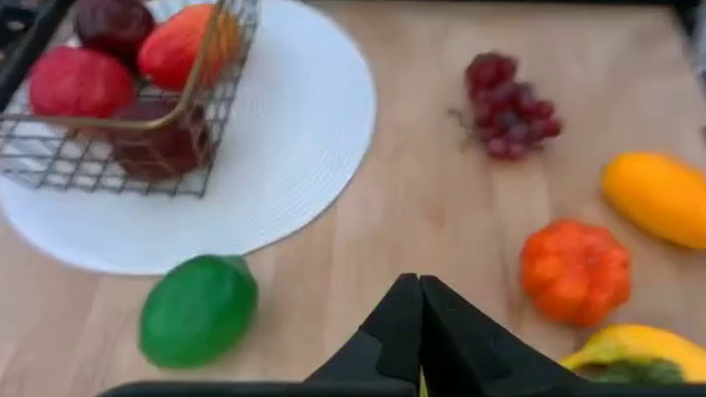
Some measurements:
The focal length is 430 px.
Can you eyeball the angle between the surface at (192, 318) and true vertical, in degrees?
75
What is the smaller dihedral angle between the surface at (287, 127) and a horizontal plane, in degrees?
1
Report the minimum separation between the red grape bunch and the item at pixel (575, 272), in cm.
9.4
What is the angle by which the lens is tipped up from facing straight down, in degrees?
32
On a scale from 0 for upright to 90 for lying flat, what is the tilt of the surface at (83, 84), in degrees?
66
